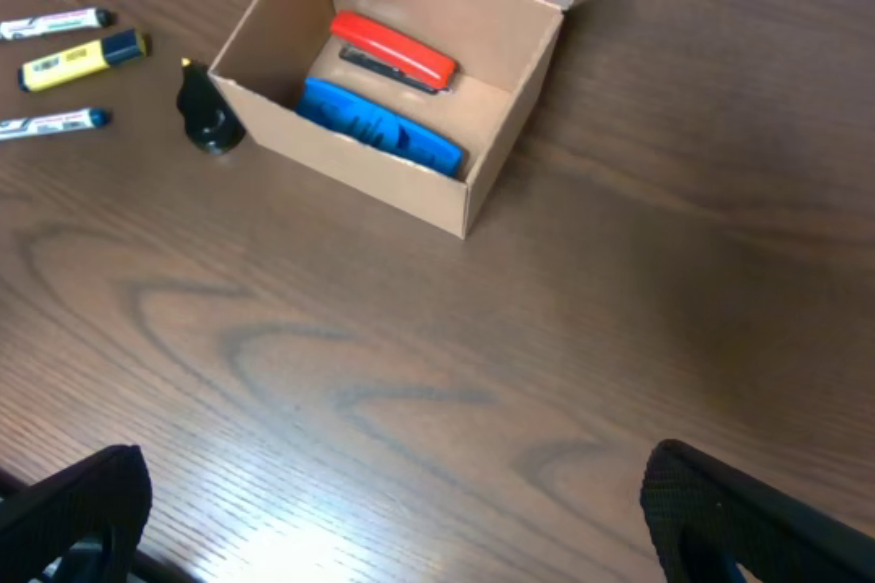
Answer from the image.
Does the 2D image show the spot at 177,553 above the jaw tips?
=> No.
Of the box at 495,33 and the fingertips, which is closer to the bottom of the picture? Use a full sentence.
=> The fingertips are nearer the bottom of the picture than the box at 495,33.
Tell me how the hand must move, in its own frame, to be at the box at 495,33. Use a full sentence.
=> My fingers reach the box at 495,33 once I move 72 mm right, 83 mm up and 346 mm forward.
